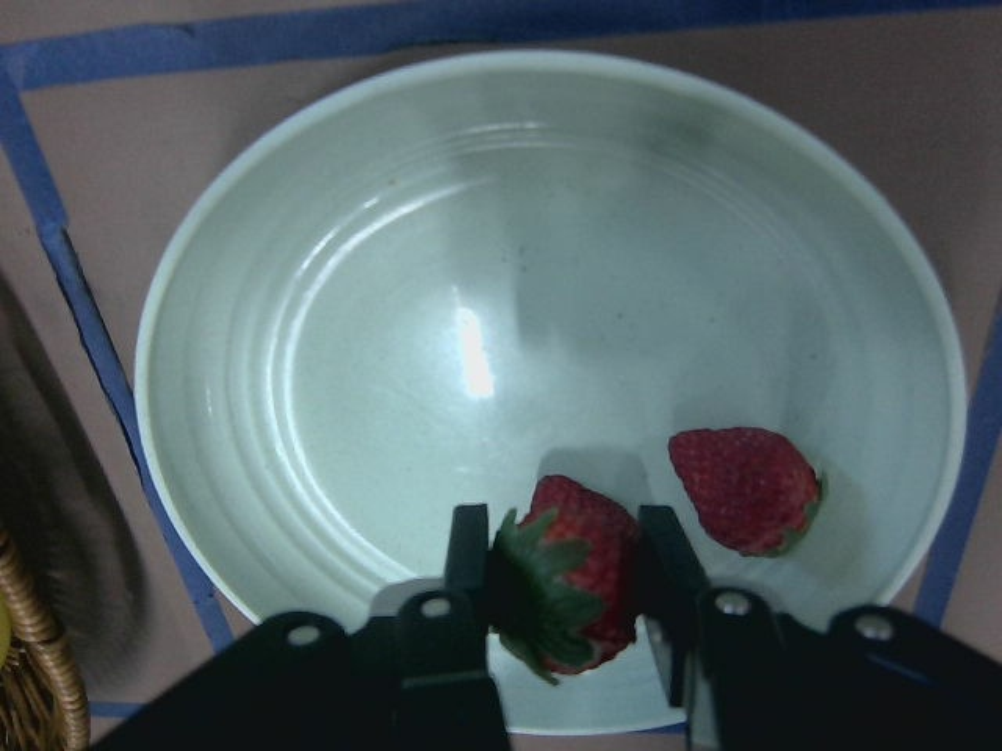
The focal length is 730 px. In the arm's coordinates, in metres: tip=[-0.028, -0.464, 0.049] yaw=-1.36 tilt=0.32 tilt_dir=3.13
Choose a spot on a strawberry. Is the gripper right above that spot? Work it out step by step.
Strawberry: at (576, 582)
Spot straight below the gripper: (566, 549)
Gap right in the picture ≈ 0.003 m
Gap up in the picture ≈ 0.017 m (measured parallel to the ground, though from here the point appears below the landing spot)
Picture right, in the arm's axes = (cos(yaw), sin(yaw)) = (cos(-1.36), sin(-1.36)) = (0.209, -0.978)
Picture up, in the arm's axes = (-sin(yaw), cos(yaw)) = (0.978, 0.209)
Move = gap right * picture right + gap up * picture up = 0.003 * (0.209, -0.978) + 0.017 * (0.978, 0.209) = (0.017, 0.001) m
Goal = tip + move = (-0.028, -0.464) + (0.017, 0.001) = (-0.011, -0.463) m
Distance to move = sqrt(0.017^2 + 0.001^2) = 0.017 m
Lined up (within 0.02 m)? 0.017 < 0.02, so yes
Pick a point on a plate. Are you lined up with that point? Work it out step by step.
Plate: at (312, 391)
Spot straight below the gripper: (566, 549)
Gap right in the picture ≈ -0.069 m
Gap up in the picture ≈ 0.014 m
Picture right, in the arm's axes = (cos(yaw), sin(yaw)) = (cos(-1.36), sin(-1.36)) = (0.209, -0.978)
Picture up, in the arm's axes = (-sin(yaw), cos(yaw)) = (0.978, 0.209)
Move = gap right * picture right + gap up * picture up = -0.069 * (0.209, -0.978) + 0.014 * (0.978, 0.209) = (-0.001, 0.070) m
Goal = tip + move = (-0.028, -0.464) + (-0.001, 0.070) = (-0.029, -0.394) m
Distance to move = sqrt((-0.001)^2 + 0.070^2) = 0.070 m
Lined up (within 0.02 m)? 0.070 >= 0.02, so no
